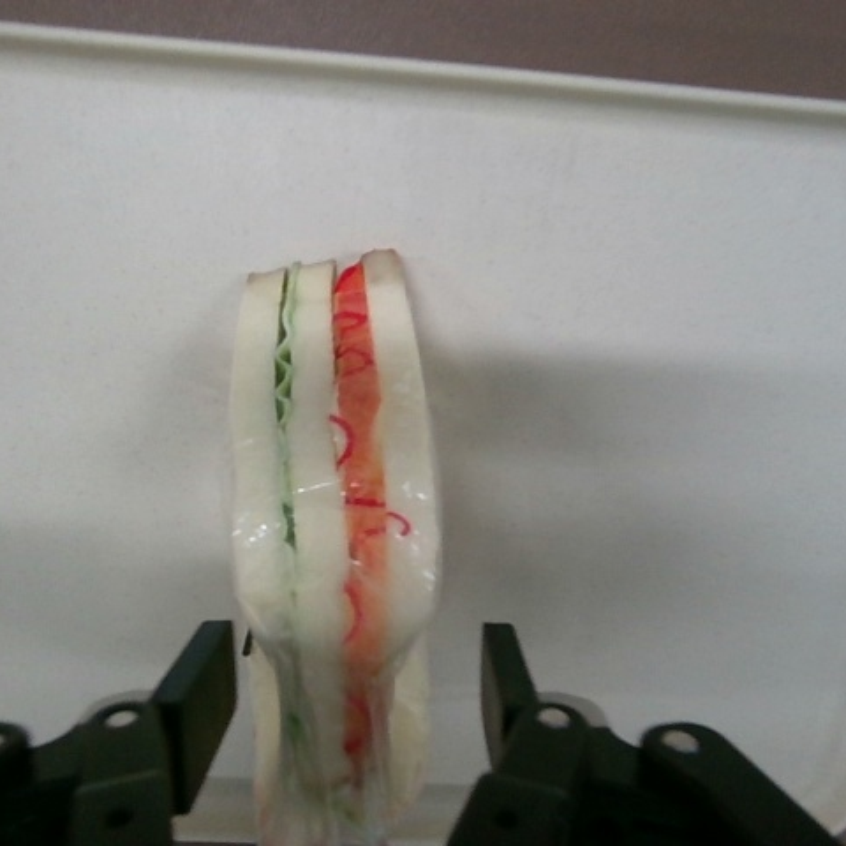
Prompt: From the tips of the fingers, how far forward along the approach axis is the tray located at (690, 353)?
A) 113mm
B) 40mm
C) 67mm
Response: C

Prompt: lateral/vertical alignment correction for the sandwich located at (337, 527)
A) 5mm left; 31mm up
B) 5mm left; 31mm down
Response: A

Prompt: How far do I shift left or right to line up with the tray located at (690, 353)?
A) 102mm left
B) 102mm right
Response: B

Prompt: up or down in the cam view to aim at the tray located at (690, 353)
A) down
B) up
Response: B

